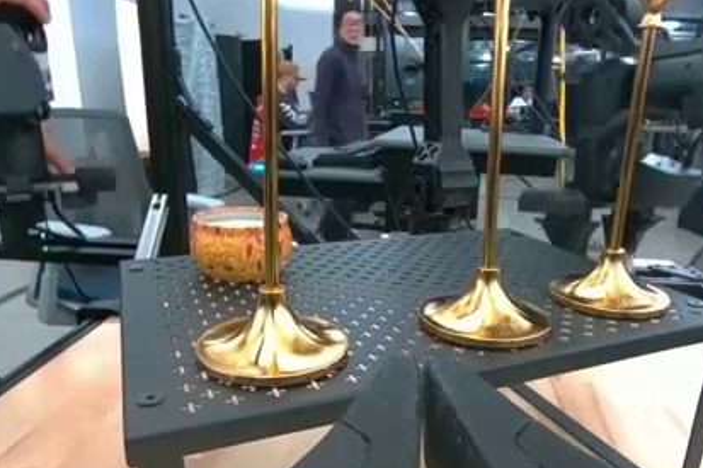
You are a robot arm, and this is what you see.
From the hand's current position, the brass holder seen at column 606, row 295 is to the right.
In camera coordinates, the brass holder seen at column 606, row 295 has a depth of 30.8 centimetres.
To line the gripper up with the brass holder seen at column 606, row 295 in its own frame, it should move 12.2 centimetres to the right and 6.0 centimetres down.
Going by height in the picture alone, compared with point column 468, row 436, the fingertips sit higher.
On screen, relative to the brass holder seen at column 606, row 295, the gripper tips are lower.
